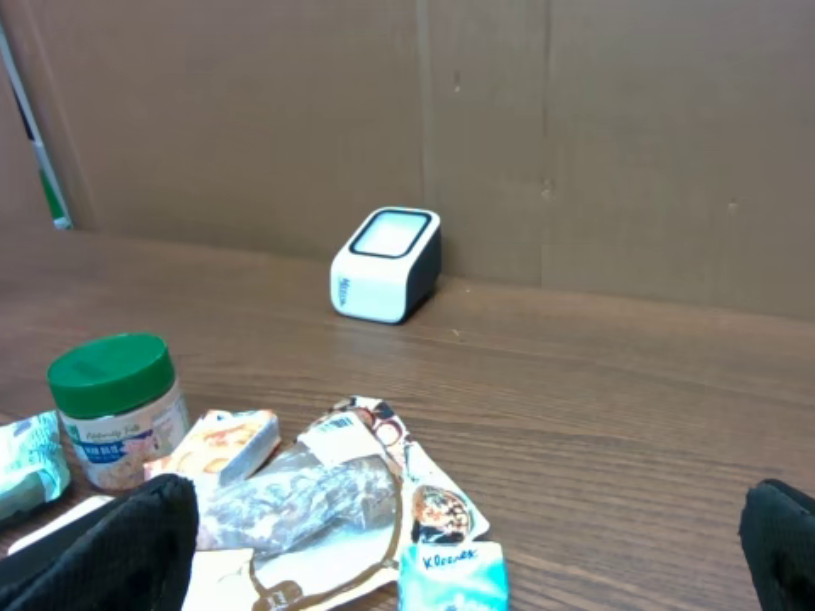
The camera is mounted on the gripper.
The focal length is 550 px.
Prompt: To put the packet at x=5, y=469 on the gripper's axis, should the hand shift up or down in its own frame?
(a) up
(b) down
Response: b

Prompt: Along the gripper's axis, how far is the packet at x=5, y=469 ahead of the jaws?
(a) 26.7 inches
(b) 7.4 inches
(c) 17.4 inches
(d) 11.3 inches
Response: b

